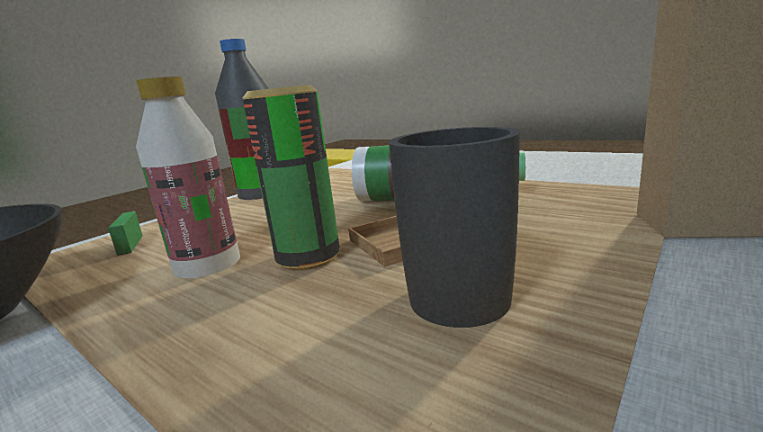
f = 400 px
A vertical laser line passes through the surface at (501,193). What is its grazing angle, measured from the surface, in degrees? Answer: approx. 1°
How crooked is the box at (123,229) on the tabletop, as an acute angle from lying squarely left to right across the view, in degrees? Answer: approx. 70°
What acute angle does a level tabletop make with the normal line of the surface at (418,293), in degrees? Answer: approx. 4°
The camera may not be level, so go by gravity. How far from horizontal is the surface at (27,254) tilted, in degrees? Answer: approx. 62°
